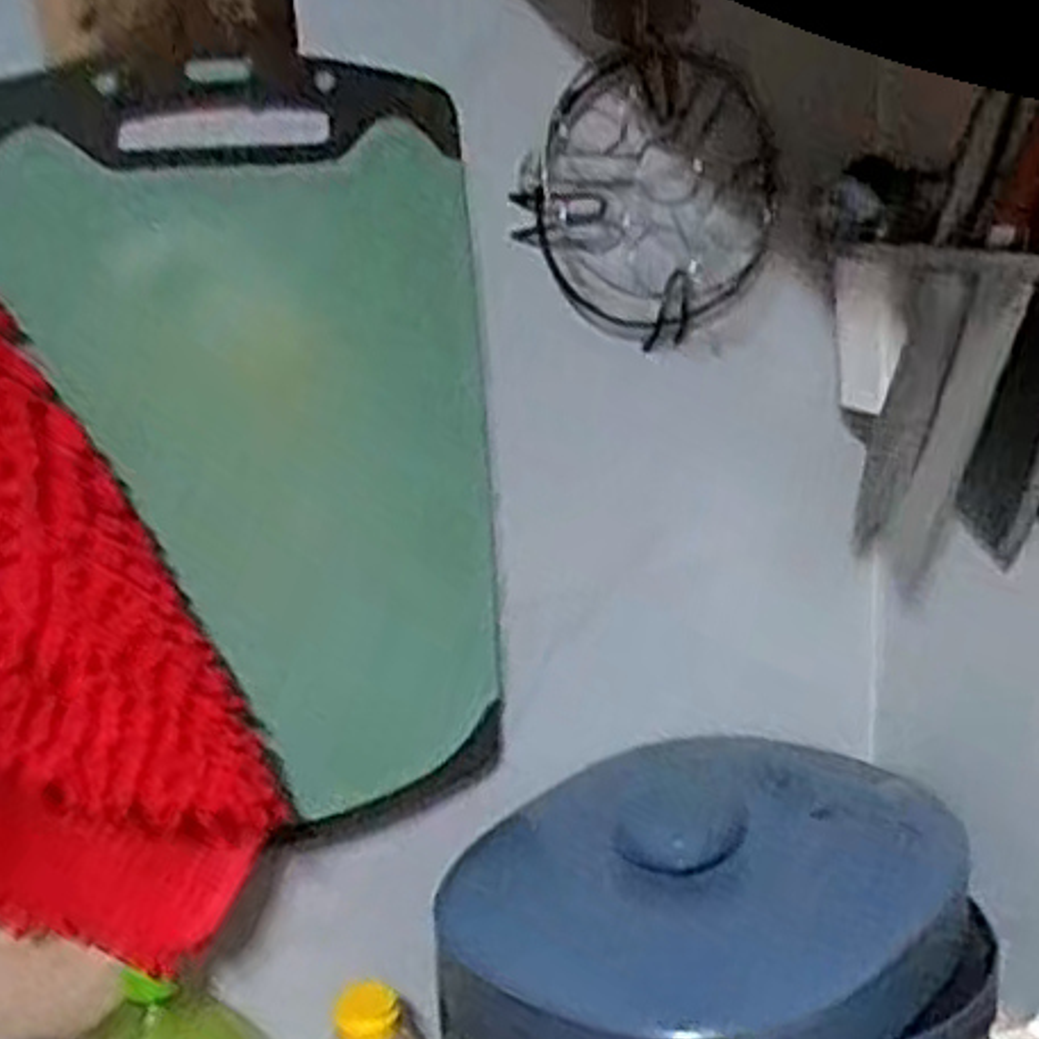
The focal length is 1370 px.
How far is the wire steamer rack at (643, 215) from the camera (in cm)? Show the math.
Edge pixels: (643, 46), (643, 351)
Physical size ≈ 18.5 cm
Size in the image = 351 - 46 = 305 px
Depth = focal length × physical size / size in the image = 1370 × 18.5 / 305 = 83.1 cm
